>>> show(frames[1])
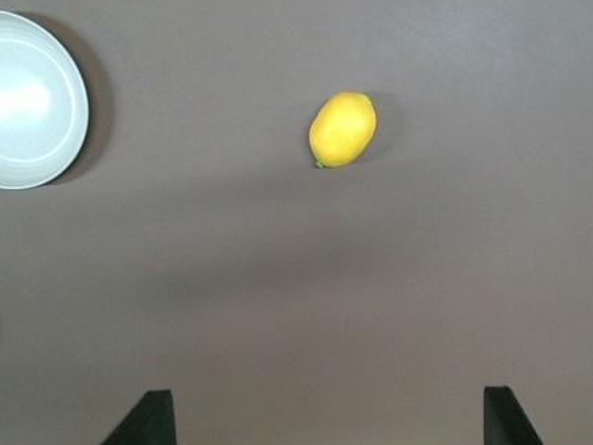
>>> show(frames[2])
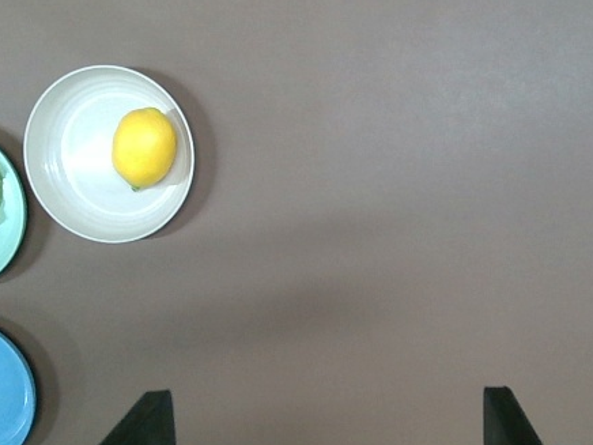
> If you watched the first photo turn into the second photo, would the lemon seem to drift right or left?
Left
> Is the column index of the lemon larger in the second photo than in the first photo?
No
